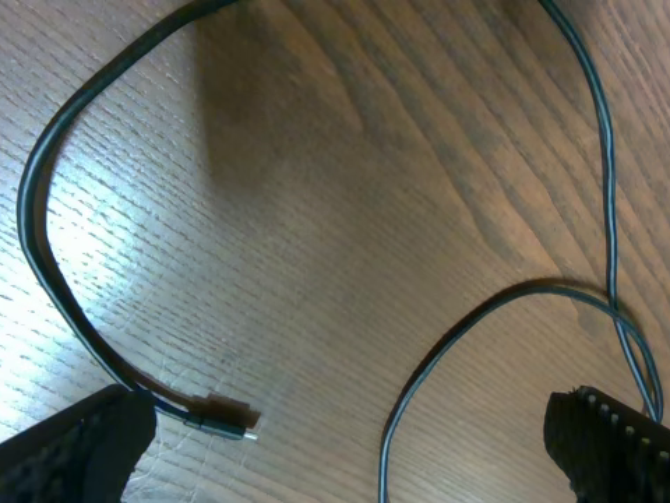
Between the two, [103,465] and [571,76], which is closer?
[103,465]

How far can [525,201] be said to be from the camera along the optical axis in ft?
0.680

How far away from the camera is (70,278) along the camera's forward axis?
172mm

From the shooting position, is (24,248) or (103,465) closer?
(103,465)

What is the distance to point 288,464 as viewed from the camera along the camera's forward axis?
22.9 cm

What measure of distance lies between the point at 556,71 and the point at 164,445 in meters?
0.238

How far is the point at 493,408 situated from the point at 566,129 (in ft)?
0.502

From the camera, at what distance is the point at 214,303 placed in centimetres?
18.9

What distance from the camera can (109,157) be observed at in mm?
161

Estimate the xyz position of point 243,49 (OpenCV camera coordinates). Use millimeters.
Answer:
(-32, -70, 159)

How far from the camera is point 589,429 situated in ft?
0.283

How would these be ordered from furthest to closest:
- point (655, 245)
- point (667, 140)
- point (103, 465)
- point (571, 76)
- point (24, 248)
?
point (655, 245)
point (667, 140)
point (571, 76)
point (24, 248)
point (103, 465)

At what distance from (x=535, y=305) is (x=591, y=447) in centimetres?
15.5

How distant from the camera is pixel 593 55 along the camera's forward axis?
0.621 feet

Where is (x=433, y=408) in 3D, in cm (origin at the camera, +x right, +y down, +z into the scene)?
(5.3, 8.4, 23.9)

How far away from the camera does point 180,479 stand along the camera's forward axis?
21.7 cm
